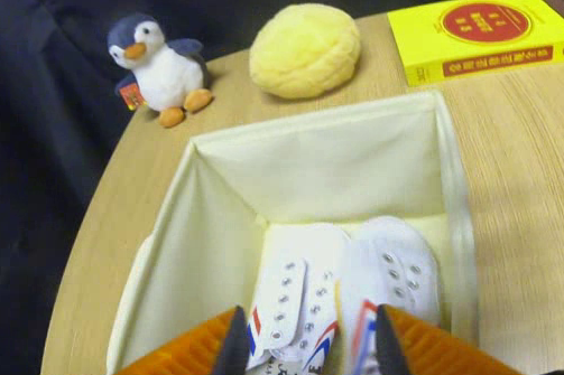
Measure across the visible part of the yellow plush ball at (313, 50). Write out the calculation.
Physical size ≈ 15.1 cm
Edges: (250, 50), (359, 50)
Size in the image = 359 - 250 = 109 px
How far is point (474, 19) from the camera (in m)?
0.483
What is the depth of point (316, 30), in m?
0.460
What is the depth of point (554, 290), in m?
0.244
